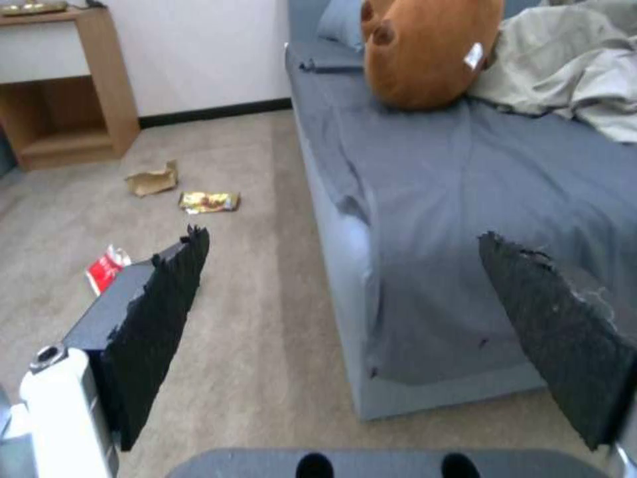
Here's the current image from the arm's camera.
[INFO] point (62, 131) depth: 151 centimeters
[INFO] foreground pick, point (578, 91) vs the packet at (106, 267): Point (578, 91)
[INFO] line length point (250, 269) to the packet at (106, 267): 38 centimeters
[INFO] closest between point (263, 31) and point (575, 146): Point (575, 146)
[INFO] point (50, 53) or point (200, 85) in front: Point (50, 53)
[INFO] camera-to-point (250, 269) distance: 87 centimeters
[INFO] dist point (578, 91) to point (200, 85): 158 centimeters
